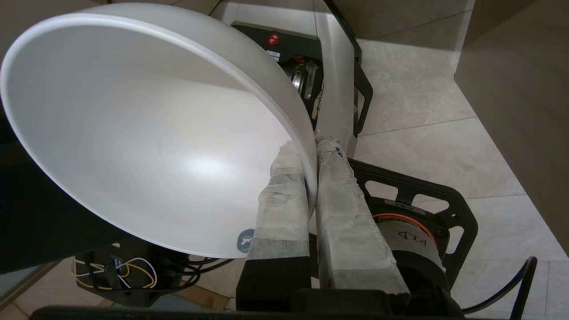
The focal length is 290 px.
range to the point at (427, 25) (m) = 0.875
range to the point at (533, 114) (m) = 0.421
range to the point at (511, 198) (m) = 1.080
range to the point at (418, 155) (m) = 1.096
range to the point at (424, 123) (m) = 1.029
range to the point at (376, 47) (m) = 0.949
